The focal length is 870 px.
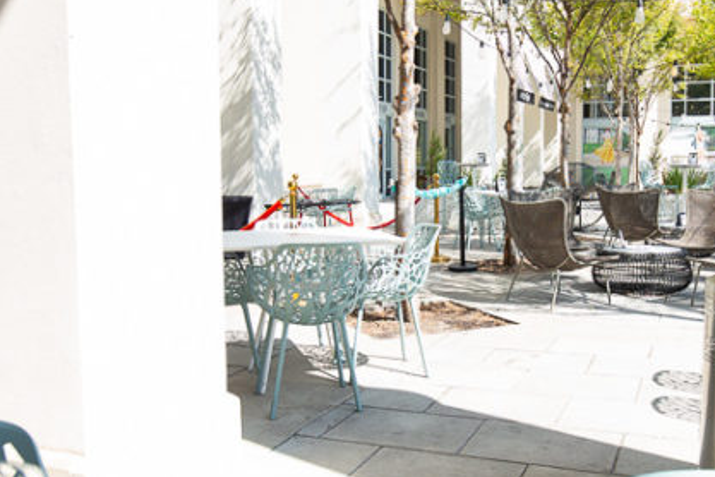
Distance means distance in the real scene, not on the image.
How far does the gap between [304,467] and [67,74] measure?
2095 millimetres

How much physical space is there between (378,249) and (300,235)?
0.78 m

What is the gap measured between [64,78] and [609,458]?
284 cm

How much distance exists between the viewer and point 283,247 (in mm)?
4995

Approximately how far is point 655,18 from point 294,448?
697 inches

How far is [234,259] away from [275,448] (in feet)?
8.24

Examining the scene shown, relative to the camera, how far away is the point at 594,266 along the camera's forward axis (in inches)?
320

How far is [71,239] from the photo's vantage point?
2.72 metres

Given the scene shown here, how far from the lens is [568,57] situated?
13732mm

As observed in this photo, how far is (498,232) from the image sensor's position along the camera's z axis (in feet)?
46.8

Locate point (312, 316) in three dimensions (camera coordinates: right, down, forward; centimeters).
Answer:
(-24, 44, 495)

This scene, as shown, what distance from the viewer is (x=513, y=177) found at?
11090 millimetres

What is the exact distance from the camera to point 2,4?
277 centimetres

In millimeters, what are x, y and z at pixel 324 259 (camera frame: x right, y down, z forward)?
(-173, 119, 4986)

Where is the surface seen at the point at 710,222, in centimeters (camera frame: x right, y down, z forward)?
(382, -18, 915)

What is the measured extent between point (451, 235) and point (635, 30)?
275 inches

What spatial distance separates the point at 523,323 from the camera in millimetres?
7302

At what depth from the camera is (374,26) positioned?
1420 centimetres
